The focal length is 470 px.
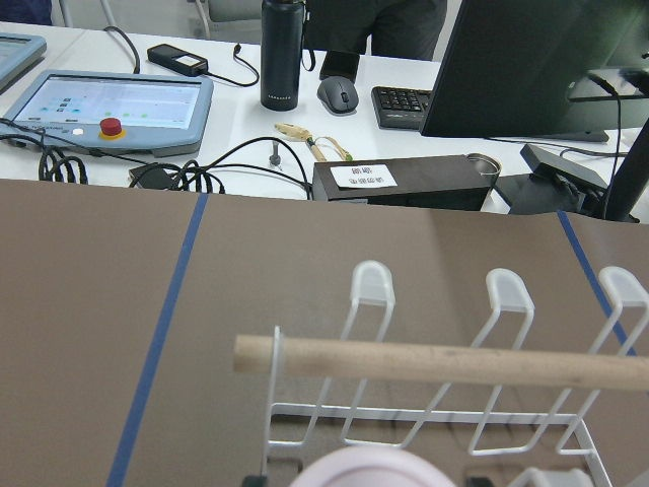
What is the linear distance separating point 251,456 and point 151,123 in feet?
1.897

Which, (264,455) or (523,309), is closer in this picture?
(523,309)

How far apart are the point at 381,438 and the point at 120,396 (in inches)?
7.30

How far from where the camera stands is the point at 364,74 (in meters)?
1.020

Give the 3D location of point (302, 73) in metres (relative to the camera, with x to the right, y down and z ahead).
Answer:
(-0.049, -0.356, 0.993)

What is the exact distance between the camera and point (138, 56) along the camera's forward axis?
0.934 m

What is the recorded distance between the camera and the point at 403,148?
809 mm

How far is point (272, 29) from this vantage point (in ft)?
2.525

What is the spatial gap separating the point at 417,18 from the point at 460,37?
71.1cm

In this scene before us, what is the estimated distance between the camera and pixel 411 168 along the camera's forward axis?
2.123 feet

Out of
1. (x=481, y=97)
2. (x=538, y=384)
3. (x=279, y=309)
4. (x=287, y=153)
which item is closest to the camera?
(x=538, y=384)

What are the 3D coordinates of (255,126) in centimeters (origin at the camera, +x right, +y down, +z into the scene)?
(-12.2, -20.0, 81.3)

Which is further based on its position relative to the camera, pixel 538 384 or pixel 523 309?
pixel 523 309

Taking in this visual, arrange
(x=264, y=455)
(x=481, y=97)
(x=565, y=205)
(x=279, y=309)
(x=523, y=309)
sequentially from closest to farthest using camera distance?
1. (x=523, y=309)
2. (x=264, y=455)
3. (x=279, y=309)
4. (x=481, y=97)
5. (x=565, y=205)

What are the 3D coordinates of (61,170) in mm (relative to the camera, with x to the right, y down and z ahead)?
(-355, -95, 629)

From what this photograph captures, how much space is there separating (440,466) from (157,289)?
26.3cm

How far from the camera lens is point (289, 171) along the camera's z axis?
0.725 metres

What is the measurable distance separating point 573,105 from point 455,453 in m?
0.473

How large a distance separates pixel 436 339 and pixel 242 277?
17.7 cm

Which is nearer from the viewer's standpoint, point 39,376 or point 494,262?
point 39,376

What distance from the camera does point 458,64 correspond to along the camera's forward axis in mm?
514

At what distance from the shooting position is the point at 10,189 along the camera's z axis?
1.566 feet

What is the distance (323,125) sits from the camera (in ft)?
2.749
